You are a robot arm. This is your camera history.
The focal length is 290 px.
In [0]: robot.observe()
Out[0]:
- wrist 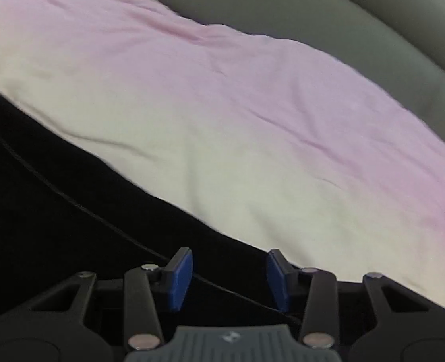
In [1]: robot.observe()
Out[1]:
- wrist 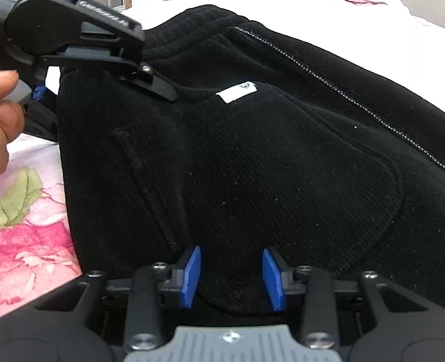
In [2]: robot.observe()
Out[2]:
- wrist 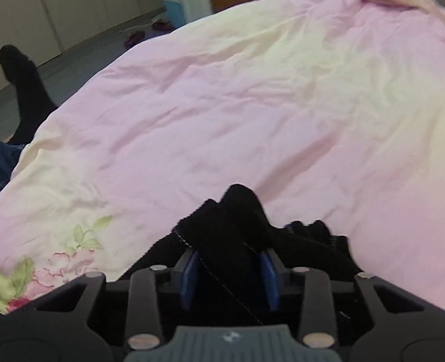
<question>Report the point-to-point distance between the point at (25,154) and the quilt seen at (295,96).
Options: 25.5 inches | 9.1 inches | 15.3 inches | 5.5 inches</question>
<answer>15.3 inches</answer>
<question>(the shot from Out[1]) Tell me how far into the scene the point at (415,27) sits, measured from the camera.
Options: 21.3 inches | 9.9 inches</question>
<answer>21.3 inches</answer>
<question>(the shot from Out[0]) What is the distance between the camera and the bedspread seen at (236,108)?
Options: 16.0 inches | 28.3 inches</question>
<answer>16.0 inches</answer>
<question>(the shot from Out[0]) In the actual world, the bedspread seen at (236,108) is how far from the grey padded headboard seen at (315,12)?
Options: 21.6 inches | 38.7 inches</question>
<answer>21.6 inches</answer>
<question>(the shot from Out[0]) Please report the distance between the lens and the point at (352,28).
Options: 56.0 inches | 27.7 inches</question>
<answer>27.7 inches</answer>
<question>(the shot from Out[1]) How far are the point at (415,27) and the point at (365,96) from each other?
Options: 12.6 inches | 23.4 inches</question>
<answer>23.4 inches</answer>
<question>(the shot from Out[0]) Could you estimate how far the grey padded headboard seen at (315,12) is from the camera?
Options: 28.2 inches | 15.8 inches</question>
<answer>28.2 inches</answer>
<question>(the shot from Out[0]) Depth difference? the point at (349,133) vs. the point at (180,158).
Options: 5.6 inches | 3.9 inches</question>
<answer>5.6 inches</answer>
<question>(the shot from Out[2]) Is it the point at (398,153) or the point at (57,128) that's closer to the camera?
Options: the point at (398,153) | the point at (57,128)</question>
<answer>the point at (398,153)</answer>
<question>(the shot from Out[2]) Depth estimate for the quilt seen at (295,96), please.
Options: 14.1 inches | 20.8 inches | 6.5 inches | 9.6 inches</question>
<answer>14.1 inches</answer>
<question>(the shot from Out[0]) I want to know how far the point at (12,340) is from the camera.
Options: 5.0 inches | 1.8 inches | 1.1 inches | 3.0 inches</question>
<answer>1.8 inches</answer>
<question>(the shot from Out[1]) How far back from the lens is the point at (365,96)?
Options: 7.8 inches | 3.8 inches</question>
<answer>7.8 inches</answer>
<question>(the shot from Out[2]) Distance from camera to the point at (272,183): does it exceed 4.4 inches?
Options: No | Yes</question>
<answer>Yes</answer>
